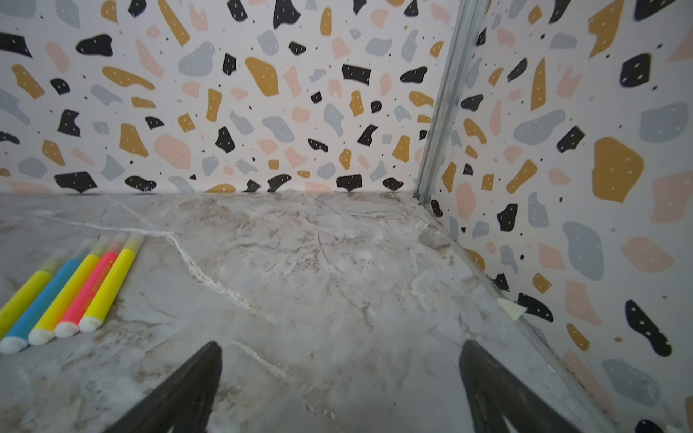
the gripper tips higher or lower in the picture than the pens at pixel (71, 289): lower
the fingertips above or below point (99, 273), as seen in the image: below
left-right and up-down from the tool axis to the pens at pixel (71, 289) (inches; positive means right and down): (-11, 3)
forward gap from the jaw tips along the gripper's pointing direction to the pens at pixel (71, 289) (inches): 5
